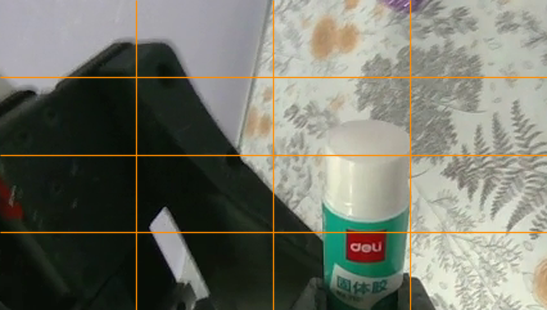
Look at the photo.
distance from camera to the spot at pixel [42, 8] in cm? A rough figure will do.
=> 68
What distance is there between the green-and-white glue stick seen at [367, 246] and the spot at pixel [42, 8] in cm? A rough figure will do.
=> 65
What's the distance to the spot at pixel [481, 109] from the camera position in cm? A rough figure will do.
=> 43
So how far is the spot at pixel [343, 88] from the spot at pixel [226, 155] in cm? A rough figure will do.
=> 42
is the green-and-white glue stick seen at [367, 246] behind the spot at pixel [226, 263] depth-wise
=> No.
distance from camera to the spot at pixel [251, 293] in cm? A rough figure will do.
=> 19
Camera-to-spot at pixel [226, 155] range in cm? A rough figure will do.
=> 18
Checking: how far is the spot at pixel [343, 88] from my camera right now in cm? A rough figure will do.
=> 58
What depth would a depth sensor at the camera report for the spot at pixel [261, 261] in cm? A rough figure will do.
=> 18
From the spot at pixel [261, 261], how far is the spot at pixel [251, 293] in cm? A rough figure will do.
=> 2
